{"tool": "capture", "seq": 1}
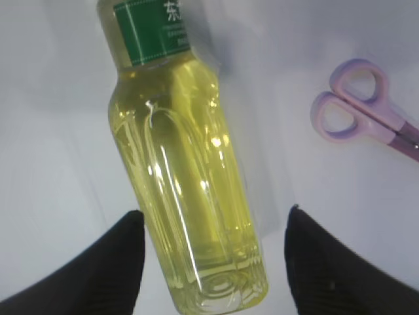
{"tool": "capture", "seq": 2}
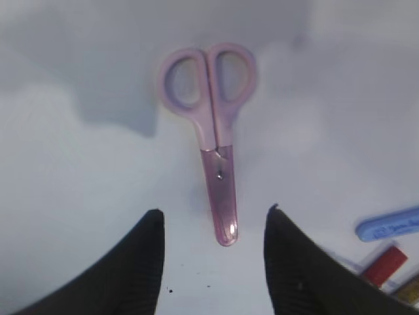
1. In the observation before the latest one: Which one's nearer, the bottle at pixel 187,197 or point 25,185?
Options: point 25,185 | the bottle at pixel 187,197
the bottle at pixel 187,197
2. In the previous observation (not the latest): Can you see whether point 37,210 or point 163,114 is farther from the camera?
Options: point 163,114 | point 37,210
point 37,210
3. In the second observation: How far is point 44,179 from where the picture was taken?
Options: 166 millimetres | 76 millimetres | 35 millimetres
166 millimetres
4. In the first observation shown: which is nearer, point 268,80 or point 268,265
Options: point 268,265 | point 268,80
point 268,80
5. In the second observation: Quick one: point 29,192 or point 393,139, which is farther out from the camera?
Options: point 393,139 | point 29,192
point 393,139
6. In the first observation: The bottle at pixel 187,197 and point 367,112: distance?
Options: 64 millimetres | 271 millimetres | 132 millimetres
132 millimetres
